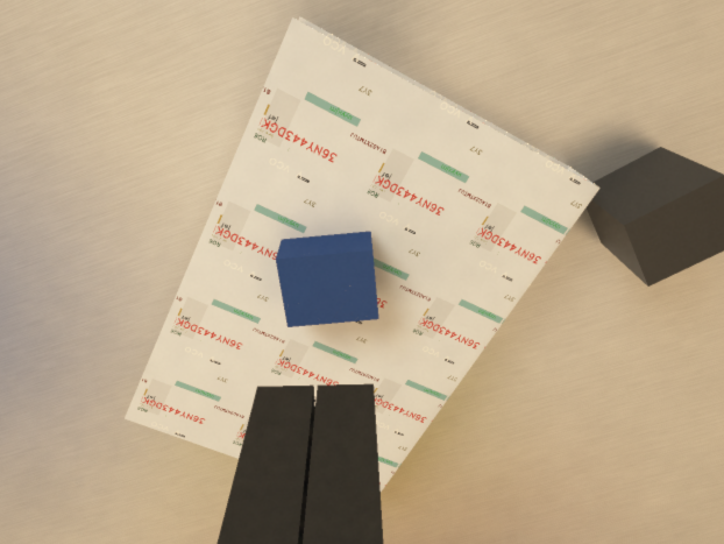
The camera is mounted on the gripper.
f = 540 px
(1) hey which is further back, point (517, 458) or the book at (353, 175)
Solution: point (517, 458)
(2) Calculate the distance from the book at (353, 175) to point (247, 398).
Solution: 13.5 cm
(3) Let me know the depth of the block at (327, 278).
Solution: 23.6 cm
(4) Pick the farther one: point (63, 282) or point (106, 56).
Solution: point (63, 282)
